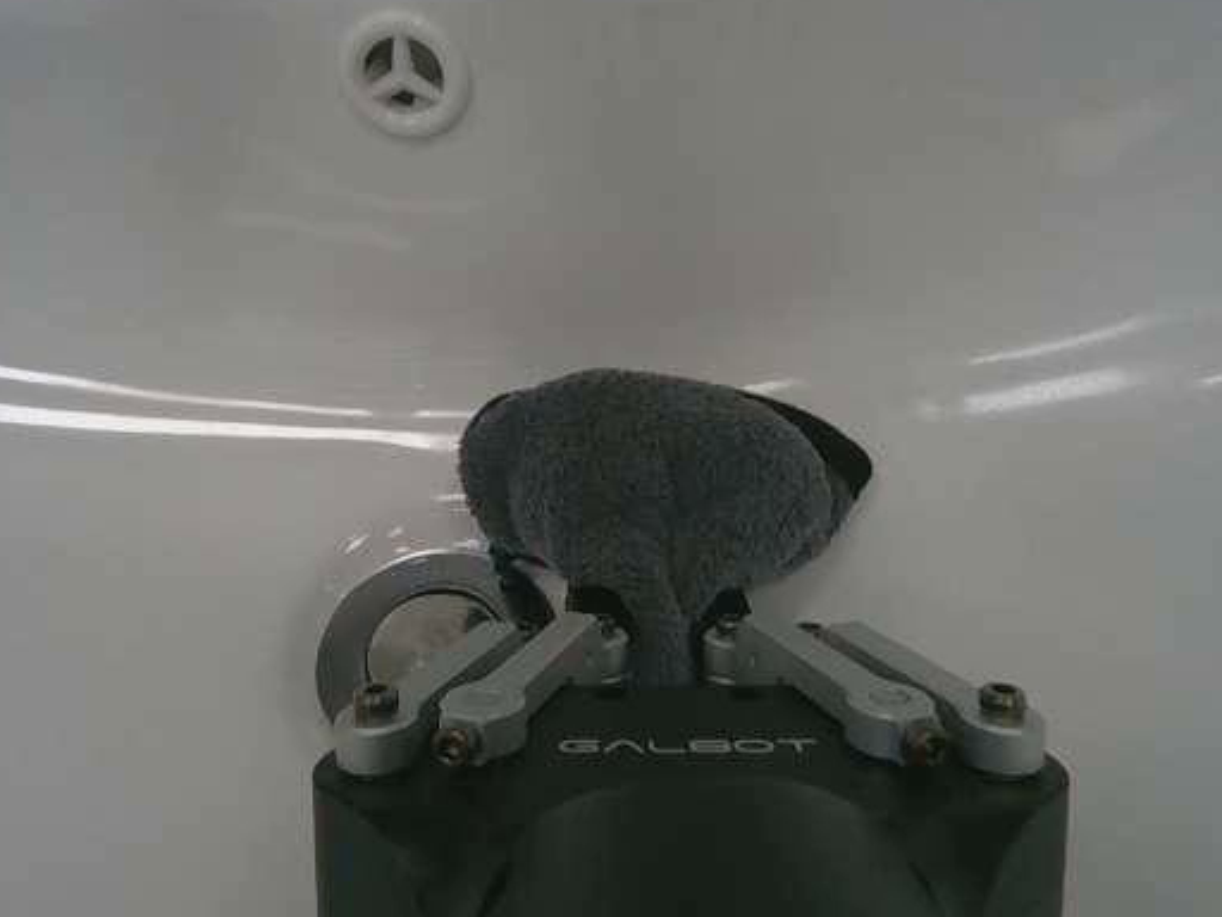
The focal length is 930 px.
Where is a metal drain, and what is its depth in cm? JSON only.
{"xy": [406, 72], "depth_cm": 21.3}
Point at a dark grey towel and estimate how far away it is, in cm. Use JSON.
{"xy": [671, 493], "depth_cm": 17.7}
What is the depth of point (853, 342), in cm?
24.1
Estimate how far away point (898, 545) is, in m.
0.232
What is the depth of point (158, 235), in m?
0.242
